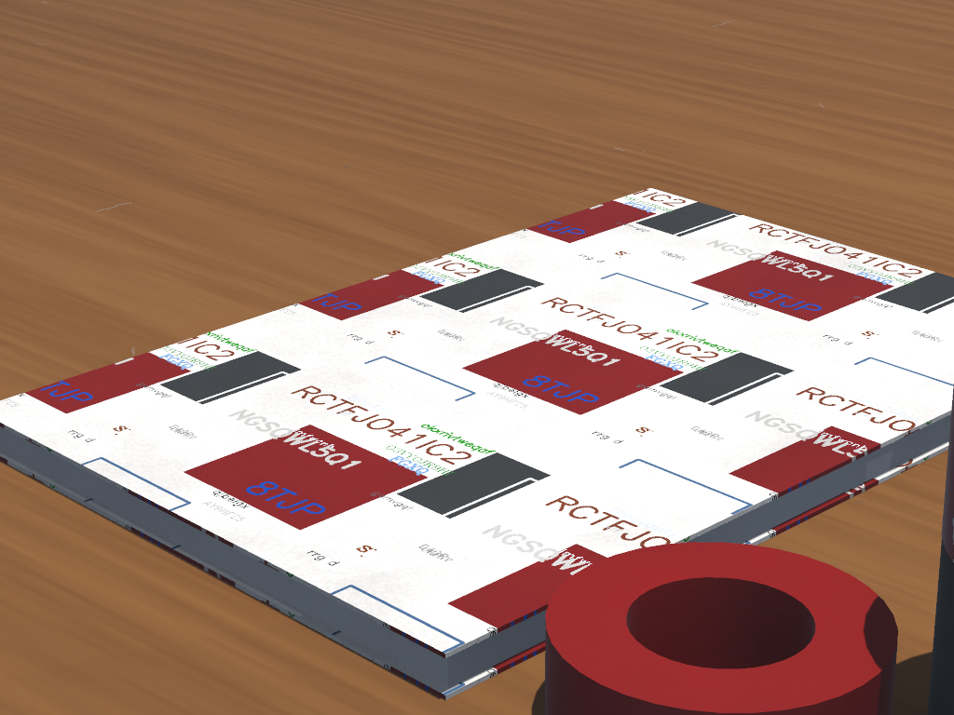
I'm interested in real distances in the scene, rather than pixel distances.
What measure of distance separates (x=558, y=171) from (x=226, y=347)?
0.598 ft

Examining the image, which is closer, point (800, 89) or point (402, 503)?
point (402, 503)

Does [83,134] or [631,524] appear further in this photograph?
[83,134]

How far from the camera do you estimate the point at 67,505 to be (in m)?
0.473

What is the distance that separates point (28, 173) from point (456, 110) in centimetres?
14.4

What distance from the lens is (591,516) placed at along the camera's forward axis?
1.464 ft

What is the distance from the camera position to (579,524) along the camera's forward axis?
17.43 inches

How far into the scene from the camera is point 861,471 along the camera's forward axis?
0.477m

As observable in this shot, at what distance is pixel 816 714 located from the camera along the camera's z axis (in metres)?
0.363

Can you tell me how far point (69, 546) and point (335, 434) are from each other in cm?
6.2

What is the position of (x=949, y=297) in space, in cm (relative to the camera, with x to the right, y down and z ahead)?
(11.5, -1.5, 55.6)

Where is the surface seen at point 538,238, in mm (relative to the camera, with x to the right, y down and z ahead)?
(16, -31, 597)

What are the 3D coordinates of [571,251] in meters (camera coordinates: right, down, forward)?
(0.024, -0.027, 0.588)

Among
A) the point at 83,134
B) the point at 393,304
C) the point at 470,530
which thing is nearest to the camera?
the point at 470,530

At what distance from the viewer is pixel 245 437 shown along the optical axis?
18.96 inches

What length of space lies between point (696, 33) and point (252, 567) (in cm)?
44.6

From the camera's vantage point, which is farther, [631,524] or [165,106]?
[165,106]

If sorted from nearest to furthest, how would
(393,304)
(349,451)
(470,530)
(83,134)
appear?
1. (470,530)
2. (349,451)
3. (393,304)
4. (83,134)

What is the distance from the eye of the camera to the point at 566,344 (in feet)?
1.735

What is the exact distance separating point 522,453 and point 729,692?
0.117 meters

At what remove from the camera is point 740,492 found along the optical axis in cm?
45.6

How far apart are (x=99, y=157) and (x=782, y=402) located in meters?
0.279

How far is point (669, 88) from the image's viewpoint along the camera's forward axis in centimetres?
76.6
